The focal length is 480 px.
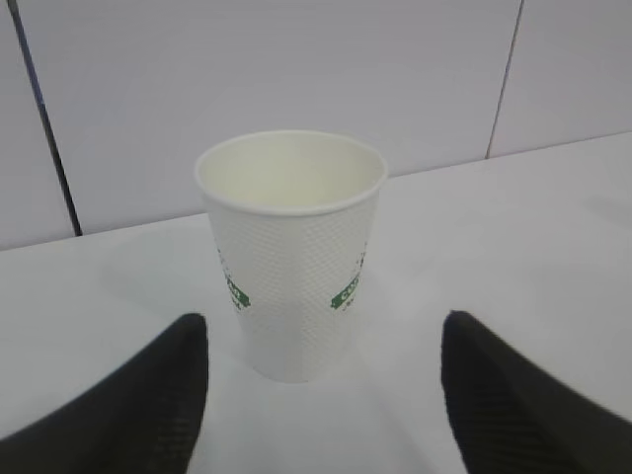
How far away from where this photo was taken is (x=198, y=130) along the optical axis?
0.418 meters

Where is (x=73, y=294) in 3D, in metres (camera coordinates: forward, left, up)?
(0.347, 0.175, -0.051)

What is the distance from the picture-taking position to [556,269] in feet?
1.311

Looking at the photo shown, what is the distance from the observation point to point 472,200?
493 millimetres

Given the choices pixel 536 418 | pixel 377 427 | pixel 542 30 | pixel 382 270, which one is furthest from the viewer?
pixel 542 30

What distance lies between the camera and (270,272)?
228 millimetres

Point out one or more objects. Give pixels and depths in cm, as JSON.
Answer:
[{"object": "cup", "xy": [293, 257], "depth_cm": 22.2}]

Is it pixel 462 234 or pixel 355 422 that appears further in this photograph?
pixel 462 234

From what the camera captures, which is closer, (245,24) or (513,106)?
(245,24)

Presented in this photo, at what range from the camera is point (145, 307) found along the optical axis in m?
0.339

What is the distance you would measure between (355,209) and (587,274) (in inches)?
10.70

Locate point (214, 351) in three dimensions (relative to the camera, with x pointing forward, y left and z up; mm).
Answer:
(304, 66, -80)

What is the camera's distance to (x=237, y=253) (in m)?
0.231

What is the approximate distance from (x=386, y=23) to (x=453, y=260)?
0.220 m

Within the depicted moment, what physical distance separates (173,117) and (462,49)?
29.2 centimetres

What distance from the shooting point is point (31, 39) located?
334 mm

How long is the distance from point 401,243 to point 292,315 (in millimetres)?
187

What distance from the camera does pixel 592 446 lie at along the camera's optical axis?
66 mm
